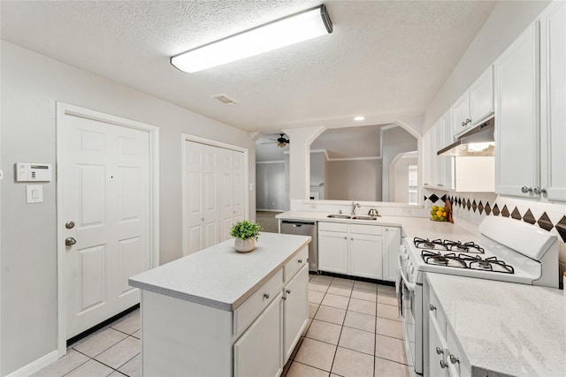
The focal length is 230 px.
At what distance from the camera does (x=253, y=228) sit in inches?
67.6

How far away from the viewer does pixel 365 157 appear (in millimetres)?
7285

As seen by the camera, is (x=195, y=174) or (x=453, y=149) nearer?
(x=453, y=149)

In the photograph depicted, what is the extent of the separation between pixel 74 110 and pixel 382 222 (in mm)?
3412

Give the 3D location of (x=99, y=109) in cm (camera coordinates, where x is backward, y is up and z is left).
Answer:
(-213, 73, 170)

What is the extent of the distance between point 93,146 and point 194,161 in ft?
4.03

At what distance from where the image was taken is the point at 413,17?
140cm

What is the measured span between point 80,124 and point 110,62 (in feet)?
2.05

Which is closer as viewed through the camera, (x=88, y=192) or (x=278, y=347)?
(x=278, y=347)

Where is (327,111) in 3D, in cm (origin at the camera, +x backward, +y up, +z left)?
(-324, 108, -63)

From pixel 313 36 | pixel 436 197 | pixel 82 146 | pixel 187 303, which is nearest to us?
pixel 187 303

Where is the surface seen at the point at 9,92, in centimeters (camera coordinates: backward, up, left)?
(-160, 67, 190)

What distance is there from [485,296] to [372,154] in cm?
635

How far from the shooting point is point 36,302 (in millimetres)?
1717

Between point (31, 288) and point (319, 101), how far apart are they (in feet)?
10.3

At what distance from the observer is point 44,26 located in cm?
146

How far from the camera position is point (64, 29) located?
1.50 metres

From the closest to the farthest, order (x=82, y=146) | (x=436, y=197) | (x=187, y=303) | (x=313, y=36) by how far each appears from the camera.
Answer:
(x=187, y=303)
(x=313, y=36)
(x=82, y=146)
(x=436, y=197)

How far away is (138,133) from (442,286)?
2.98 m

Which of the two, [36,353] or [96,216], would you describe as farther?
[96,216]

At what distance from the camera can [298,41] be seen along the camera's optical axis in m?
1.49

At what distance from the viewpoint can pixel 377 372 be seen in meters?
1.67

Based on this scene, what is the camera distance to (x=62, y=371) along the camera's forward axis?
1694 millimetres
